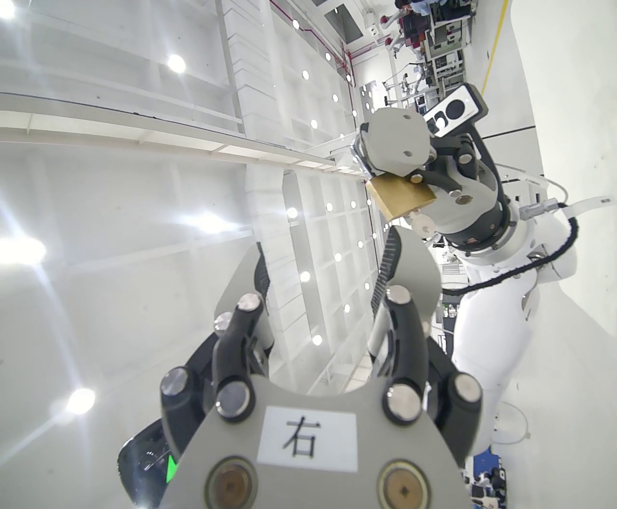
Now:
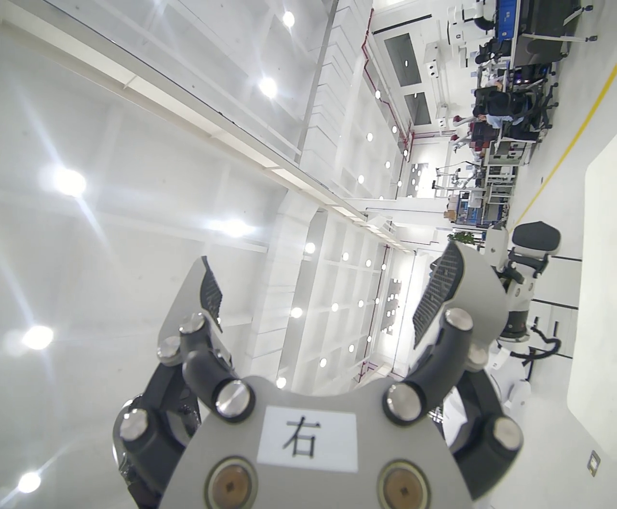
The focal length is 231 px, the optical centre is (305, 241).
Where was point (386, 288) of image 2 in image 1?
[378, 221]
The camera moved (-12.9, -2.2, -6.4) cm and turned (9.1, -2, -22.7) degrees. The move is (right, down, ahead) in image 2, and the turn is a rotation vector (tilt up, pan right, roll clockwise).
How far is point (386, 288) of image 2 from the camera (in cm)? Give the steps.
Match in image 1: (378, 221)
Lens distortion: small
Without the rotation = (378, 221) rotated by (-9.1, 2, 22.7) degrees = (382, 289)
Parallax in x = 382 - 386 = -4 px, too small to triangulate
Depth by eye ~ 766.3 cm
